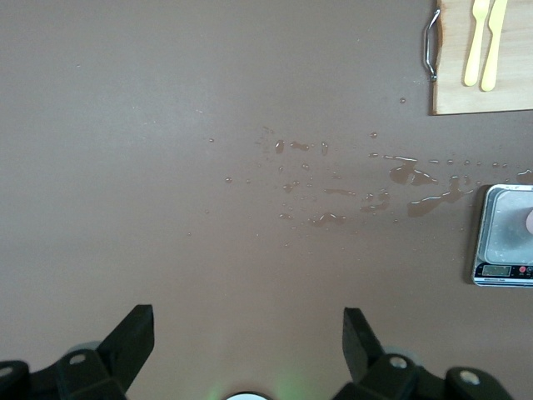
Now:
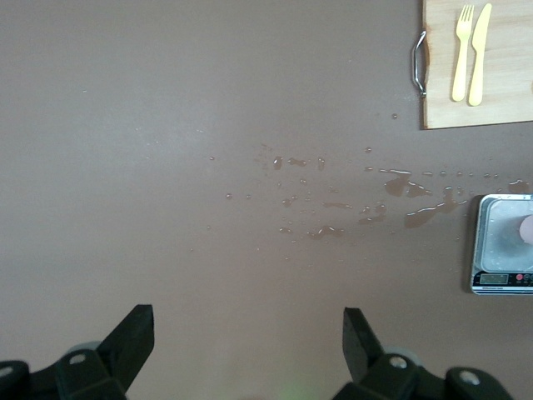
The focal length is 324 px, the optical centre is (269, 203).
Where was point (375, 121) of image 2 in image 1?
[382, 105]
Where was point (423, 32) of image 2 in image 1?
[437, 11]
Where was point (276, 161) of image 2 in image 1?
[277, 144]
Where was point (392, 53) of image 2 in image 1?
[403, 33]
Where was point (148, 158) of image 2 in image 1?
[145, 139]
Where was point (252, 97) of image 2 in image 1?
[255, 76]
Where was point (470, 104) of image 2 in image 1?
[483, 89]
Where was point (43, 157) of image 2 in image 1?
[35, 135]
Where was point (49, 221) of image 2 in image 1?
[42, 201]
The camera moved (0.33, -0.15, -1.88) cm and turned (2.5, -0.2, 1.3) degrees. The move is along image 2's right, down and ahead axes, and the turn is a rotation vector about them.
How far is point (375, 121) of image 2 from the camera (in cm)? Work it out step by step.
In image 1: (382, 105)
Lens distortion: small
Corrected for the turn = (382, 105) rotated by (-2.5, 0.2, -1.3) degrees = (380, 118)
Parallax in x = 380 − 375 = 5 px, too small to triangulate
Depth ≈ 61.0 cm
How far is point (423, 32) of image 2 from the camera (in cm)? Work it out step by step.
In image 1: (437, 11)
Lens distortion: small
Corrected for the turn = (437, 11) rotated by (-2.5, 0.2, -1.3) degrees = (430, 26)
Parallax in x = 430 − 423 = 7 px, too small to triangulate
Depth ≈ 57.6 cm
